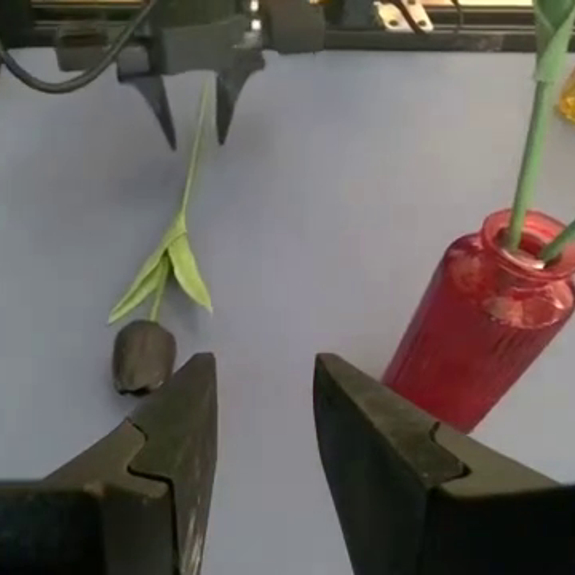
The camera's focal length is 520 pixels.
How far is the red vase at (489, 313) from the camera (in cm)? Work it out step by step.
Physical span ≈ 4.8 cm
Edges: (434, 277), (543, 350)
Span in pixels = √((543 − 434)² + (350 − 277)²) = 131 px
Distance from the camera = focal length × physical span ÷ span in pixels = 520 × 4.8 ÷ 131 = 19.1 cm
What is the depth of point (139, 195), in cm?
40.1
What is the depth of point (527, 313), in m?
0.18
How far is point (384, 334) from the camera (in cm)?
31.8
